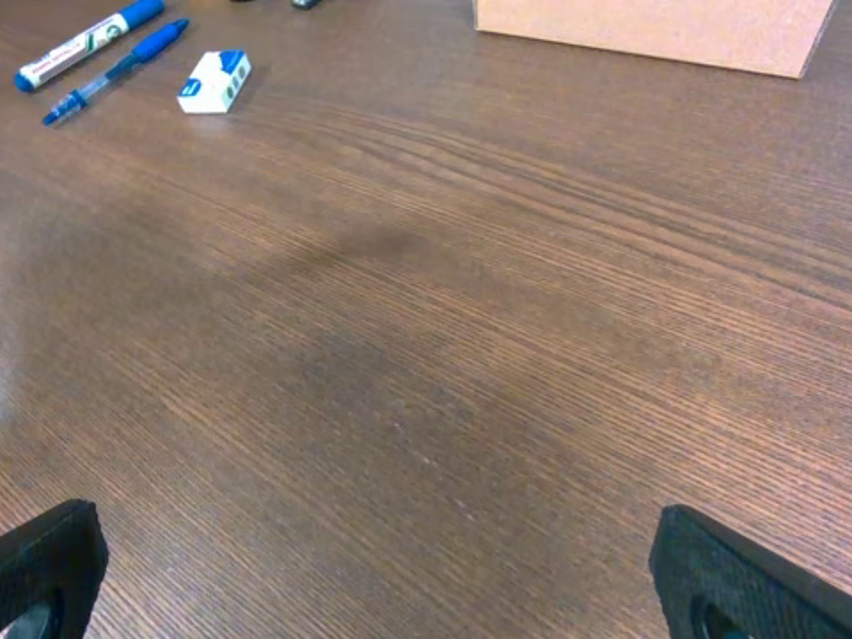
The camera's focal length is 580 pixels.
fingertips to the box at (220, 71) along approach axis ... 34.7 centimeters
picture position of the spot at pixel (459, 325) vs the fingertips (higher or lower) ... higher
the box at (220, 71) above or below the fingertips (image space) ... above
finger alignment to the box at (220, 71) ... 11.0 centimeters left, then 6.1 centimeters up
